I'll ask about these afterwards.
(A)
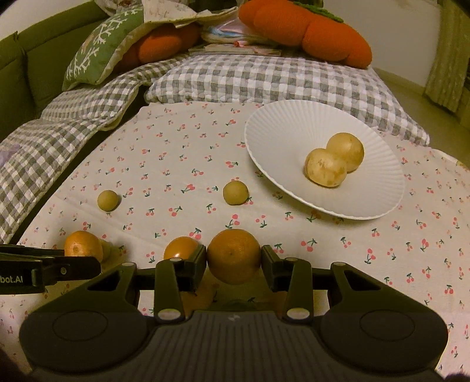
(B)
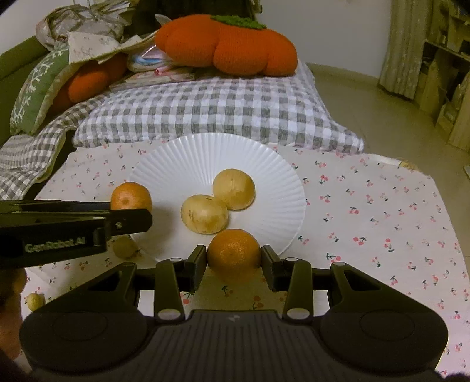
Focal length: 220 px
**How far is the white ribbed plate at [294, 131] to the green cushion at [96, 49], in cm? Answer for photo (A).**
about 54.4 centimetres

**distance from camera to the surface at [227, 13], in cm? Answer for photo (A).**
about 48.3 centimetres

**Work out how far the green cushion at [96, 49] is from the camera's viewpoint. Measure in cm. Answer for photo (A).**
about 38.6 centimetres

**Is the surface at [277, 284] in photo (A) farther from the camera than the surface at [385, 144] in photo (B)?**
no

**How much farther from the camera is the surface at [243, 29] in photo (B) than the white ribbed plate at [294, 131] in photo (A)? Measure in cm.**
10.1 centimetres

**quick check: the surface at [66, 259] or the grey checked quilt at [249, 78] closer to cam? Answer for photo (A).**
the surface at [66, 259]

